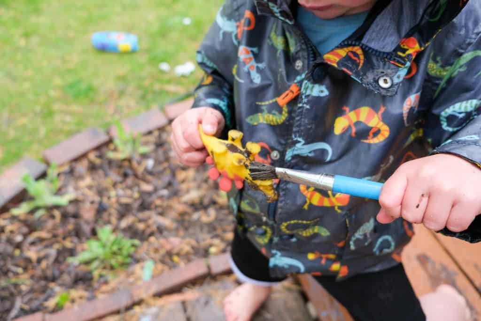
The paintbrush is at a depth of 64.8 cm.
Taking depth into account, the blue t-shirt at column 328, row 27 and the paintbrush at column 318, row 180 are 19.3 cm apart.
The width across the paintbrush works out to 1.4 cm.
